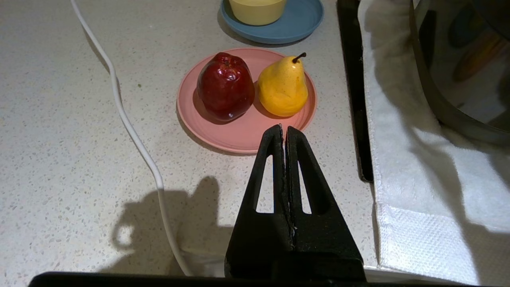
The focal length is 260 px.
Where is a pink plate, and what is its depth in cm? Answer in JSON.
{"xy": [234, 136], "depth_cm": 36.0}
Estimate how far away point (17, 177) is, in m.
0.320
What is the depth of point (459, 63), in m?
0.305
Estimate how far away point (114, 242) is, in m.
0.286
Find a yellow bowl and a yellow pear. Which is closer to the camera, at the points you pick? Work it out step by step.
Yellow bowl: at (257, 12), depth: about 46.4 cm
Yellow pear: at (282, 85), depth: about 33.1 cm
Depths: 33.1 < 46.4
Closer to the camera: yellow pear
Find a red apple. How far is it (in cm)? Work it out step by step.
Position in the image: (225, 89)
Opposite edges: (211, 60), (241, 114)
Span in the image = sqrt((241 - 211)^2 + (114 - 60)^2) = 62 px
Physical span: about 7.9 cm
Depth = focal length * physical span / span in the image = 260 * 7.9 / 62 = 33.1 cm
